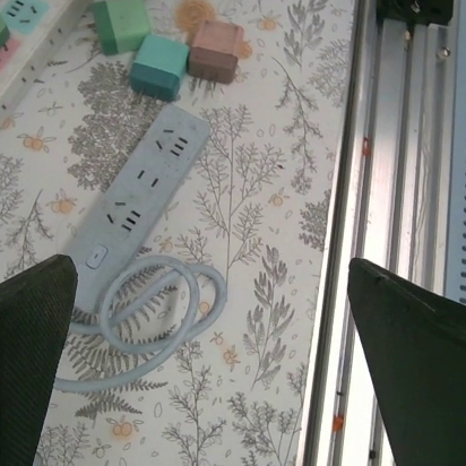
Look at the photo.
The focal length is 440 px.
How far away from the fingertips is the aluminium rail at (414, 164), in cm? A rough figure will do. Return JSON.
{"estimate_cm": 31}
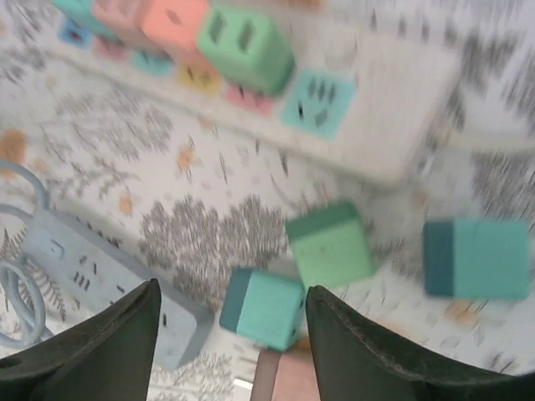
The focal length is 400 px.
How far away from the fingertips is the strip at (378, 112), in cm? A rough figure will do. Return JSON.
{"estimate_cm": 13}
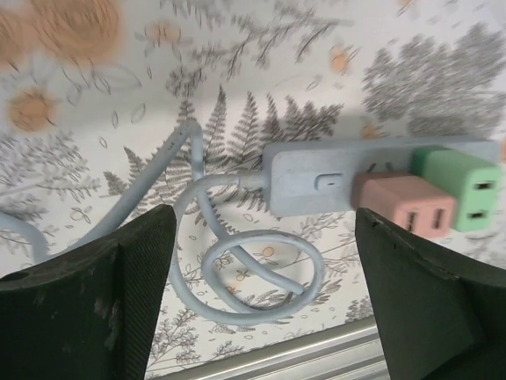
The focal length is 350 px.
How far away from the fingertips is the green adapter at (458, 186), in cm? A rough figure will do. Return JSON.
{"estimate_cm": 12}
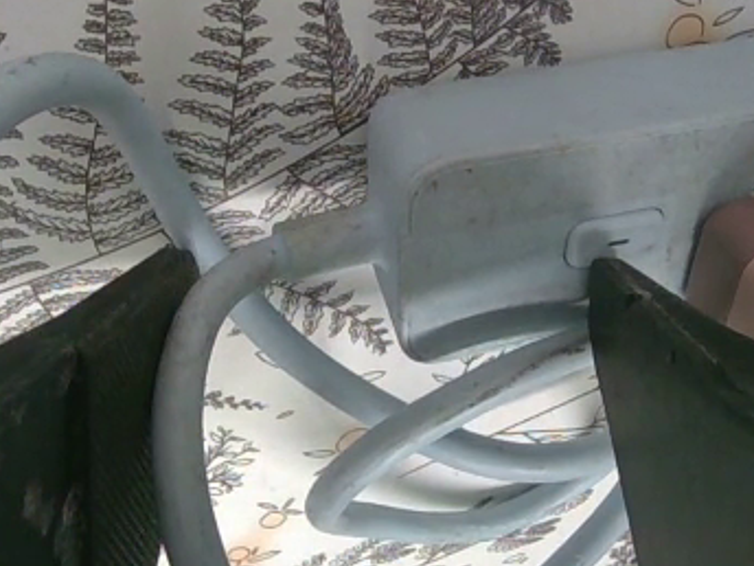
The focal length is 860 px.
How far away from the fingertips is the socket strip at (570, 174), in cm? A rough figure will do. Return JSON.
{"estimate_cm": 4}
